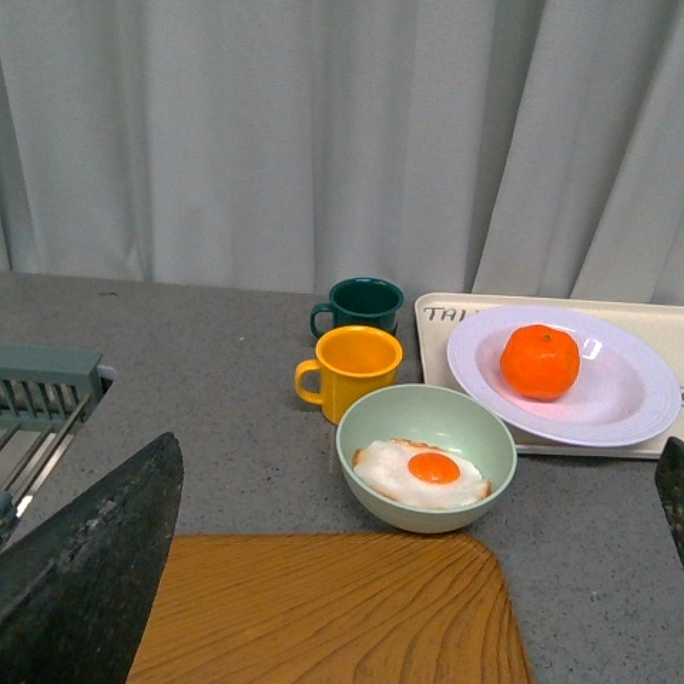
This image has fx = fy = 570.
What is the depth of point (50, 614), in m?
0.064
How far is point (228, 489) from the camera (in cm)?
44.8
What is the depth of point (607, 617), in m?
0.372
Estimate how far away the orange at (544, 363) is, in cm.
52.6
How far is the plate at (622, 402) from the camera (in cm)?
53.0
